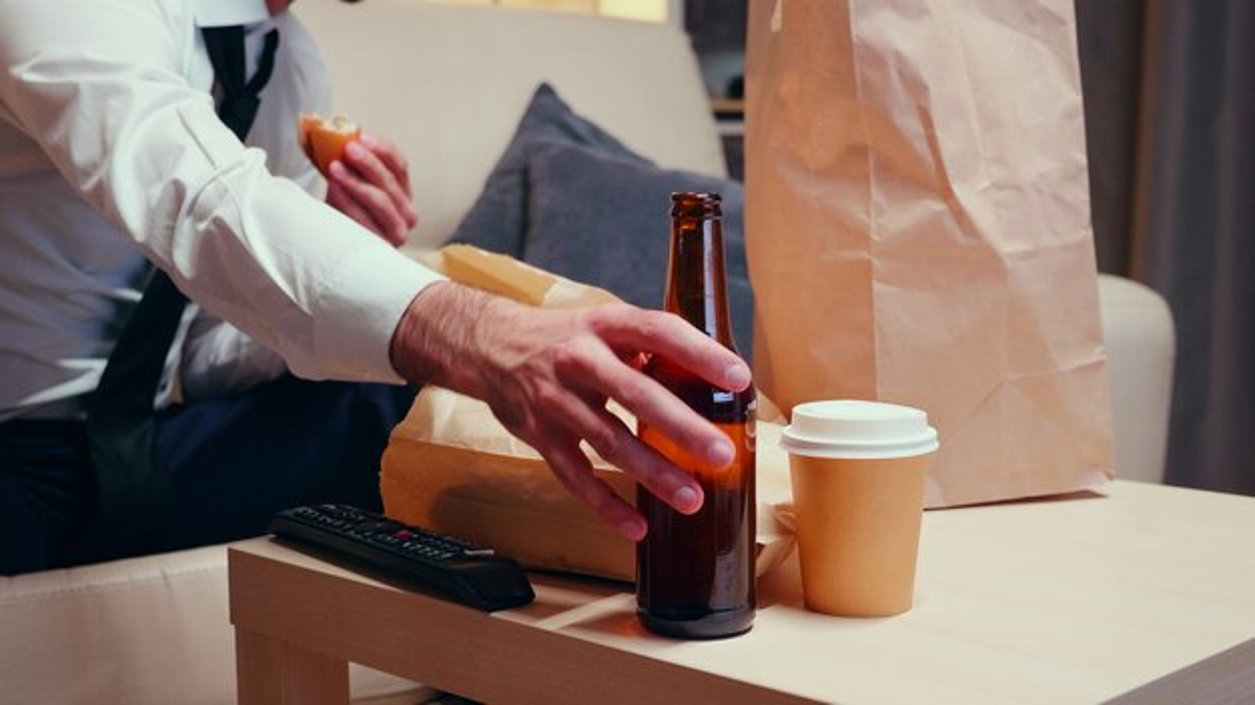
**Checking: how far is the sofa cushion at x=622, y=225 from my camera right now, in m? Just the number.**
2.57

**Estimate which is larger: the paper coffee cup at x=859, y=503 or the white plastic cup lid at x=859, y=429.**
paper coffee cup

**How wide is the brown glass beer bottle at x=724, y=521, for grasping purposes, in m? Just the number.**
0.06

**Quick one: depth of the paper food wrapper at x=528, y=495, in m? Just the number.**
1.41

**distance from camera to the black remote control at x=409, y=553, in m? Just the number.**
1.38

